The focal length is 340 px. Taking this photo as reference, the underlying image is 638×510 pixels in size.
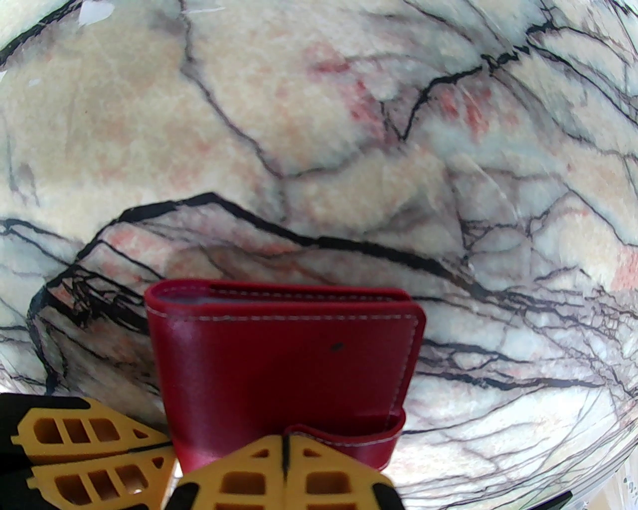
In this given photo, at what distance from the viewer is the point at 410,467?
120mm

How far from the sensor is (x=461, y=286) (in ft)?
0.307

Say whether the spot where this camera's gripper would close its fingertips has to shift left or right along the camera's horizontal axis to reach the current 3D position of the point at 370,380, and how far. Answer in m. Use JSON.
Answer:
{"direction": "right", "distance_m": 0.020}

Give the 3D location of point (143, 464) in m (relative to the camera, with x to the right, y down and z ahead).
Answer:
(-0.049, 0.071, 0.089)

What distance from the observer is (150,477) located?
0.085 m

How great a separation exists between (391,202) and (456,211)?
0.068 feet

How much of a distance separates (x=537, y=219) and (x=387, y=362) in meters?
0.069

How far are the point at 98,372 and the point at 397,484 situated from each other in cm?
14.1

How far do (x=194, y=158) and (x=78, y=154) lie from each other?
4.0 cm

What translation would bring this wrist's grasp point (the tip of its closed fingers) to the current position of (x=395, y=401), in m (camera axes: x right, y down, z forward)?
(0.030, -0.006, 0.000)

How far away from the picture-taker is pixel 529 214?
0.282ft

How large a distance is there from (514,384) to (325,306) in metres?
0.098

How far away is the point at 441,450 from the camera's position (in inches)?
4.61

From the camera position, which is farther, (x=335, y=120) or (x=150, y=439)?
(x=150, y=439)

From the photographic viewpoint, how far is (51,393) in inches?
4.47

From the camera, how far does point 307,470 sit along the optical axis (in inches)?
2.58

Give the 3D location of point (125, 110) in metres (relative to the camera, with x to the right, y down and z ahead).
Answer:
(-0.046, -0.042, 0.080)

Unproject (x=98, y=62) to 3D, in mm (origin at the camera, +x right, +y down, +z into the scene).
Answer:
(-58, -59, 75)

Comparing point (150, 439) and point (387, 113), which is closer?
point (387, 113)

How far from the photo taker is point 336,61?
76mm

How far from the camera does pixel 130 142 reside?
0.271 feet

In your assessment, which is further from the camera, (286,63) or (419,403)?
(419,403)

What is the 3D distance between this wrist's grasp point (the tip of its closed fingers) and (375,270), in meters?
0.051

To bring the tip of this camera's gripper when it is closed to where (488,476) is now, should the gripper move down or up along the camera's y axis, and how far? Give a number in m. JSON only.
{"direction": "down", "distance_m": 0.075}

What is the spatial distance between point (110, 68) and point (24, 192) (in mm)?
53
